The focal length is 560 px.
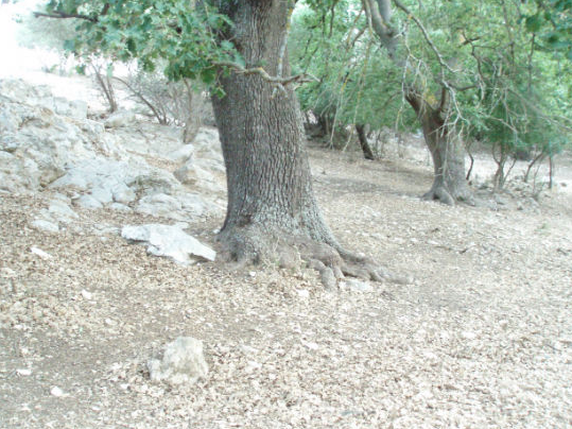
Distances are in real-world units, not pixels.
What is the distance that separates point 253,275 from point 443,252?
2776mm

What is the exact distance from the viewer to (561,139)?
11530 millimetres

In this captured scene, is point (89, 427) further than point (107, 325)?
No

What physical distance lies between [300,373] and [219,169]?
24.4 feet

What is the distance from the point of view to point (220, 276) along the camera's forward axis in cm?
480

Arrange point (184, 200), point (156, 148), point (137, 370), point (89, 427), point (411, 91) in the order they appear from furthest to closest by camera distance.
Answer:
point (156, 148)
point (411, 91)
point (184, 200)
point (137, 370)
point (89, 427)

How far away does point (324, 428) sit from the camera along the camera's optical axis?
9.48 feet

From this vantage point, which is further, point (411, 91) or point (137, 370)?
point (411, 91)

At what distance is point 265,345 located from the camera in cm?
380

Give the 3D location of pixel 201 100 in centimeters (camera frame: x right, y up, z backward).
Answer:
(-188, 253, -1245)

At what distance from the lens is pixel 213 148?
12517 mm

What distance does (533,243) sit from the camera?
754 centimetres

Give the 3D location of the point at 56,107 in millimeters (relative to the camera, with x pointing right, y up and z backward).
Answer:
(-4167, 1939, -10160)

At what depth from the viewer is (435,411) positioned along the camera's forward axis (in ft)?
10.2

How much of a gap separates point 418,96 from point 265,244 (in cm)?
469

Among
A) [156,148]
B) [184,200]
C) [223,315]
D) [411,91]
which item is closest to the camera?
[223,315]

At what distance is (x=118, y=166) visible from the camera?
7787mm

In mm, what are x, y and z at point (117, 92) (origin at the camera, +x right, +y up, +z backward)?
(-5476, 3944, -18161)

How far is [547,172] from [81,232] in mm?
17808

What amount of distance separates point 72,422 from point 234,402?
2.70 feet

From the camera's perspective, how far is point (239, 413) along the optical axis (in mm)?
2989

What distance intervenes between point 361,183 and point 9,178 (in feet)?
24.8
